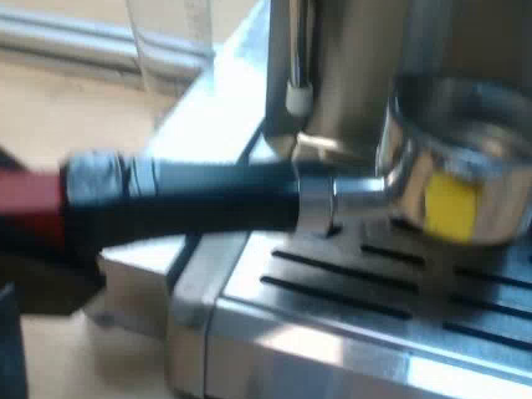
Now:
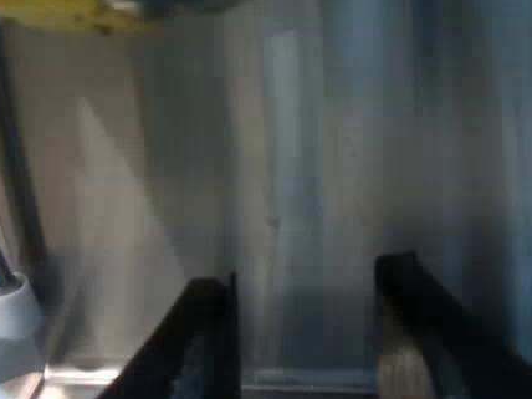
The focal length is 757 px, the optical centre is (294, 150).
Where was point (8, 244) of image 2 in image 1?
[310, 63]
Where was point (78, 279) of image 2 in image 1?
[340, 90]
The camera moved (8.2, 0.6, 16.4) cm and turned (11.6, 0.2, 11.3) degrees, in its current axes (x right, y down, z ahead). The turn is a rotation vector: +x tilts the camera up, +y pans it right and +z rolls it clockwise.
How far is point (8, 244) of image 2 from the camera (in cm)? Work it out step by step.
In image 1: (310, 63)
Lens distortion: small
Without the rotation = (310, 63) rotated by (-11.6, -0.2, -11.3) degrees = (305, 215)
Disparity in x = 305 - 8 = 297 px
Pixels from centre = 305 - 294 = 11 px
Depth = (focal length × move right - pixels from centre × move ahead) / disparity = (757 × 8.2 - 11 × 16.4) / 297 = (6207.4 - 180.4) / 297 = 6027 / 297 = 20.3 cm
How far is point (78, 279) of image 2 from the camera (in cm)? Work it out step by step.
In image 1: (340, 90)
Lens distortion: small
Without the rotation = (340, 90) rotated by (-11.6, -0.2, -11.3) degrees = (340, 235)
Disparity in x = 340 - 78 = 262 px
Pixels from centre = 340 - 294 = 46 px
Depth = (focal length × move right - pixels from centre × move ahead) / disparity = (757 × 8.2 - 46 × 16.4) / 262 = (6207.4 - 754.4) / 262 = 5453 / 262 = 20.8 cm
